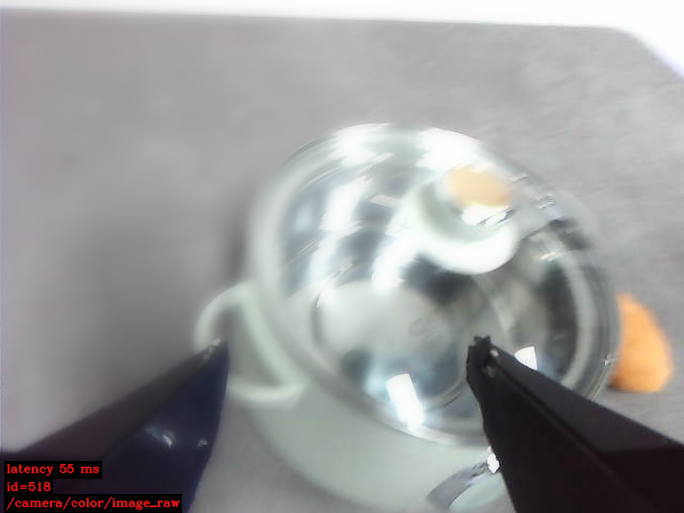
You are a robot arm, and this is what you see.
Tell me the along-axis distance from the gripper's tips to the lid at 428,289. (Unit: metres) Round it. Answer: 0.30
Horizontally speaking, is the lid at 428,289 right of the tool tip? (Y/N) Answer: Y
